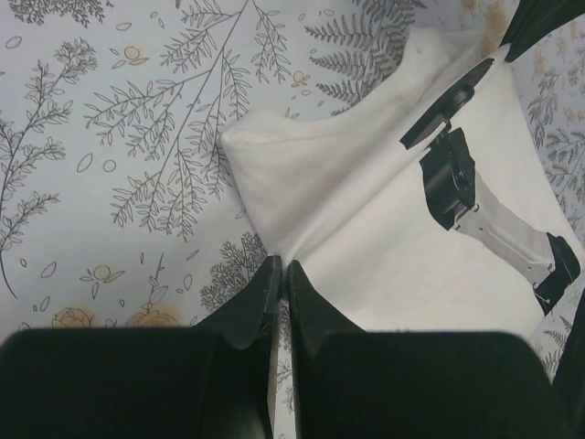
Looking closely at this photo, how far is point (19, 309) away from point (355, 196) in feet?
0.576

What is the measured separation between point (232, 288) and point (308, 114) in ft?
0.395

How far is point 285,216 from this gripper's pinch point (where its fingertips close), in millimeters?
69

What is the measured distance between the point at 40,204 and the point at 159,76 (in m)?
0.090

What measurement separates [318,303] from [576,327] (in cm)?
39.4

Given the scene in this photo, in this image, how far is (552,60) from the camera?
0.345 metres

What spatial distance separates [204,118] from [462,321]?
220mm

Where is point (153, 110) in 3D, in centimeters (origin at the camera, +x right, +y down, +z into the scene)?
(-7.2, -6.1, 19.4)

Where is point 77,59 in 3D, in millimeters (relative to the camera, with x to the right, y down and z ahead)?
(-105, -82, 179)

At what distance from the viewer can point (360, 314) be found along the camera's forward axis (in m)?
0.221

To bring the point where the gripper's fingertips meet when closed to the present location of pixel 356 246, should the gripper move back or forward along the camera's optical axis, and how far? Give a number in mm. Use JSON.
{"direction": "forward", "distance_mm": 61}

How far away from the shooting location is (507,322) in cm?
26.3

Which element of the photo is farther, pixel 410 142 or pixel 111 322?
pixel 410 142

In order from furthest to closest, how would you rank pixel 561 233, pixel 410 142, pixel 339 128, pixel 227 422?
pixel 561 233
pixel 339 128
pixel 410 142
pixel 227 422

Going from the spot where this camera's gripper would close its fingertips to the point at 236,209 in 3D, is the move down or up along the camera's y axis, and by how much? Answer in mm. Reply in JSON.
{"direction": "up", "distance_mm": 26}

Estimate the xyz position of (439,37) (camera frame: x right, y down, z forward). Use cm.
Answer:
(11.6, -14.0, 26.8)

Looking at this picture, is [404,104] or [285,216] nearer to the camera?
[285,216]

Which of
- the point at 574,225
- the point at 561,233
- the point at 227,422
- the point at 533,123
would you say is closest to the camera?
the point at 227,422

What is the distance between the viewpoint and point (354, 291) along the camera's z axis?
21.7 cm

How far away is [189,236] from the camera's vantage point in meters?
0.201

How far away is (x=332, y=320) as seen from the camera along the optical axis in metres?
0.083

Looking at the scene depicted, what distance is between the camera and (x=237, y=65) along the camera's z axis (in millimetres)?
214

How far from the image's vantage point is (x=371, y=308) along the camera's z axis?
0.225 m

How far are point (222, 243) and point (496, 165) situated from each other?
20.5 centimetres

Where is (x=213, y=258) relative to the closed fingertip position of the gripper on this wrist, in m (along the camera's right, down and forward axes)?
(-0.040, 0.002, 0.057)

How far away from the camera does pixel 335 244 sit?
0.201 m
